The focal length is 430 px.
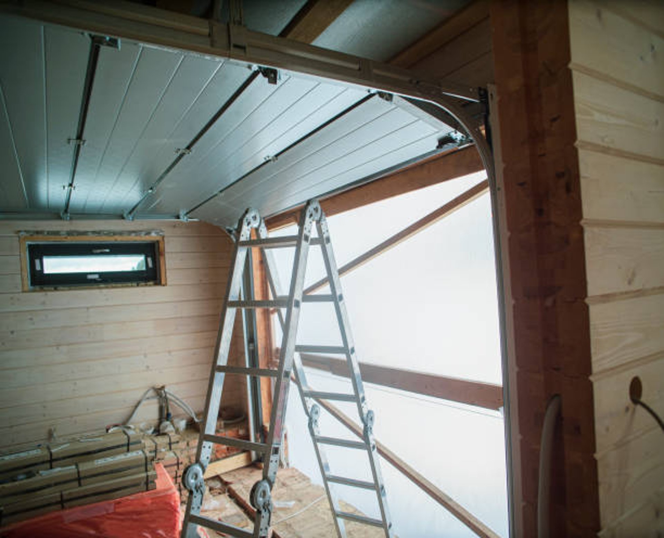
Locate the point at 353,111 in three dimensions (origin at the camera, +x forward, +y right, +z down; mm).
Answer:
(1728, 88, -630)

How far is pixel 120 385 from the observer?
164 inches

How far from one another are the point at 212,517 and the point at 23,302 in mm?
2454

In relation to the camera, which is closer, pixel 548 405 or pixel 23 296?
pixel 548 405

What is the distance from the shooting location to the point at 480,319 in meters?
2.24

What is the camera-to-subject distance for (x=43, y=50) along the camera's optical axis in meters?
1.24

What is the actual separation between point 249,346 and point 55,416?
1.81 m

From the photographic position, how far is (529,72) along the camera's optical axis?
1.01m

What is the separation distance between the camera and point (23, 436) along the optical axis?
12.3 ft

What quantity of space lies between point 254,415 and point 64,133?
3.28m

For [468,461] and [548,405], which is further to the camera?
[468,461]

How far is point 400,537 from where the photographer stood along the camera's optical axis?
2.88m

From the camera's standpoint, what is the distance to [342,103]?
167 cm

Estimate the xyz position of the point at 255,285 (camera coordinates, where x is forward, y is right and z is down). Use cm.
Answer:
(453, -80, 17)

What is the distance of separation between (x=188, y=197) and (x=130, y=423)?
236 cm

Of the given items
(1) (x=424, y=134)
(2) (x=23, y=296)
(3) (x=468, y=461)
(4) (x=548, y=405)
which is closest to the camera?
(4) (x=548, y=405)

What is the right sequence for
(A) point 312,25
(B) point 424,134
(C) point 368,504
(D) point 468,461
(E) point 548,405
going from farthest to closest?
1. (C) point 368,504
2. (D) point 468,461
3. (B) point 424,134
4. (A) point 312,25
5. (E) point 548,405

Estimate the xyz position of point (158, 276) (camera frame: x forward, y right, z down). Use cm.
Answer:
(438, -176, 8)

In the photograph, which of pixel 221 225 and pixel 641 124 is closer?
pixel 641 124

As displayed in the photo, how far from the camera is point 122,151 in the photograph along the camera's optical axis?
218 centimetres

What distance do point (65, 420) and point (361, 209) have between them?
328cm

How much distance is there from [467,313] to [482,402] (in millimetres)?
460

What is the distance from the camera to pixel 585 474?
0.92 metres
